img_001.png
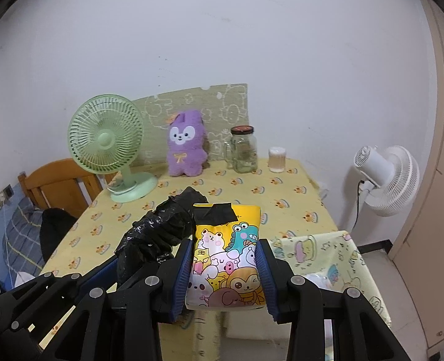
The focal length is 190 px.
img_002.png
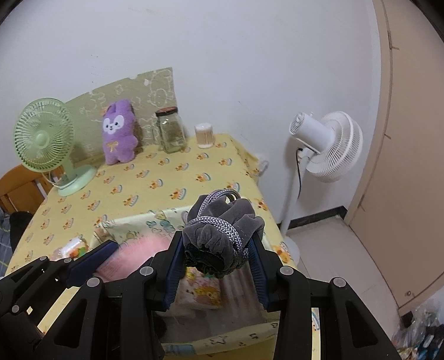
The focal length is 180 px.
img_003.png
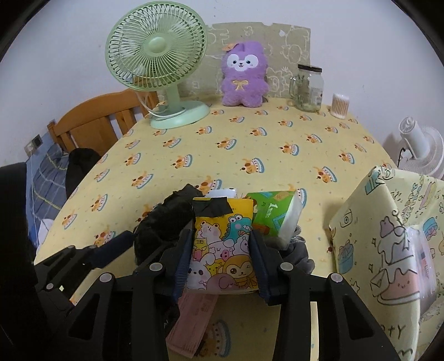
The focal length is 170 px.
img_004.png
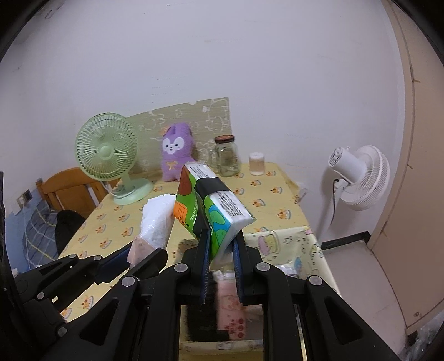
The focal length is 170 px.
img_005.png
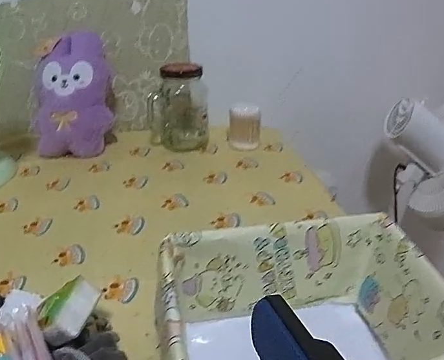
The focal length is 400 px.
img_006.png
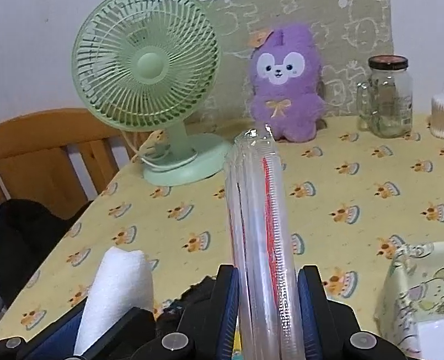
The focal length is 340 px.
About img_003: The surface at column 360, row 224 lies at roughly 98 mm from the camera.
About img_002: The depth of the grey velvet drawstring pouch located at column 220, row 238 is 92 mm.
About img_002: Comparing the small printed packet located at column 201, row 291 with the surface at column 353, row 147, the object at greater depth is the surface at column 353, row 147.
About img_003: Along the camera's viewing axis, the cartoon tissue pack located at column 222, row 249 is 107 mm out.
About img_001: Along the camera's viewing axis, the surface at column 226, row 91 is 599 mm out.
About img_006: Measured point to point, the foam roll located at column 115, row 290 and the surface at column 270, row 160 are 77 mm apart.
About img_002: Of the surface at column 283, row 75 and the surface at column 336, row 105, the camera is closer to the surface at column 283, row 75.
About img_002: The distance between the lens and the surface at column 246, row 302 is 173 mm.
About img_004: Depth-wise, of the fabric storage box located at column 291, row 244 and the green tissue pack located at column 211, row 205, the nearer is the green tissue pack.
